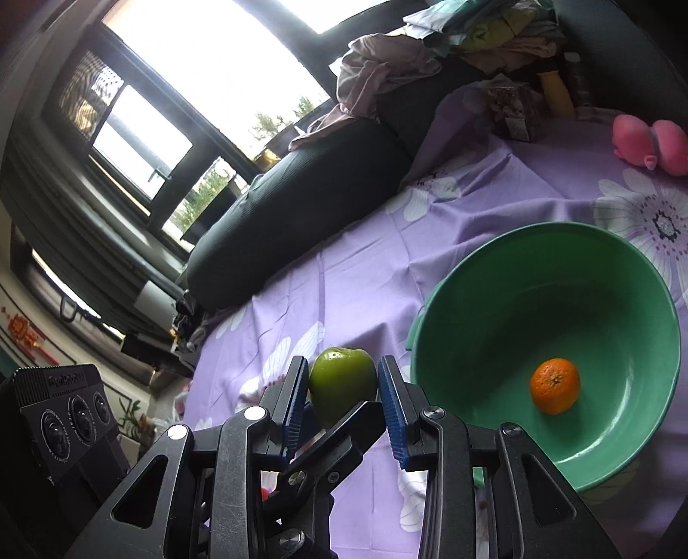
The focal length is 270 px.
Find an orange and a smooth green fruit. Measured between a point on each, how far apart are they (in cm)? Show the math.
Orange: at (555, 381), depth ~ 13.6 cm
Smooth green fruit: at (342, 379), depth ~ 11.0 cm
Difference in the image plane ~ 15.3 cm
Depth difference = 13.6 - 11.0 = 2.6 cm
Distance = sqrt(difference in the image plane**2 + depth difference**2) = sqrt(15.3**2 + 2.6**2) = 15.5 cm
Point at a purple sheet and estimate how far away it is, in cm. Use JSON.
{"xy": [357, 292], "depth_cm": 41.2}
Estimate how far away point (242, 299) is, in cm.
73.5
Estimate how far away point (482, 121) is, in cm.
41.3
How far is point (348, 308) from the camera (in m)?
0.40
